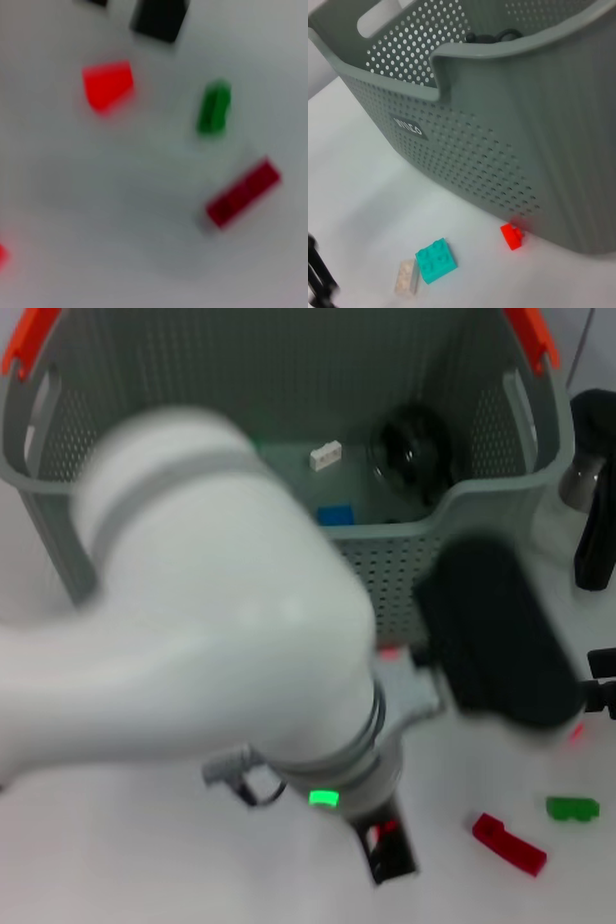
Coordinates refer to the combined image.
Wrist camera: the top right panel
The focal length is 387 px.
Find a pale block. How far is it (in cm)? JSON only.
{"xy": [407, 278], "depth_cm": 35.6}
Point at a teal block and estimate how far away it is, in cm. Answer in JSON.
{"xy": [435, 260], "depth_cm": 35.1}
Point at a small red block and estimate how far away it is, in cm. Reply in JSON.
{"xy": [513, 235], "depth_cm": 32.7}
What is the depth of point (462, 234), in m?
0.369
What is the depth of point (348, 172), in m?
0.541
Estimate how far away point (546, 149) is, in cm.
21.7
